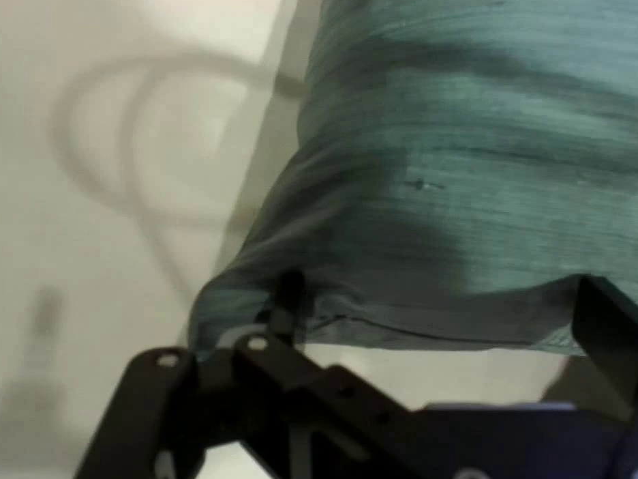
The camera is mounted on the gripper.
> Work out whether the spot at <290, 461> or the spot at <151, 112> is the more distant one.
The spot at <151, 112>, by depth.
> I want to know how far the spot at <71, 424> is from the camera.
Around 0.192 meters.
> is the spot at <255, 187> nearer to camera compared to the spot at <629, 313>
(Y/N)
N
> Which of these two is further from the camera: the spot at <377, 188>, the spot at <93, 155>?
That's the spot at <93, 155>.
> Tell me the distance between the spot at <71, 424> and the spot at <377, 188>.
0.147 meters or so.
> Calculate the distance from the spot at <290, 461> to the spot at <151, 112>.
Looks like 0.179 meters.
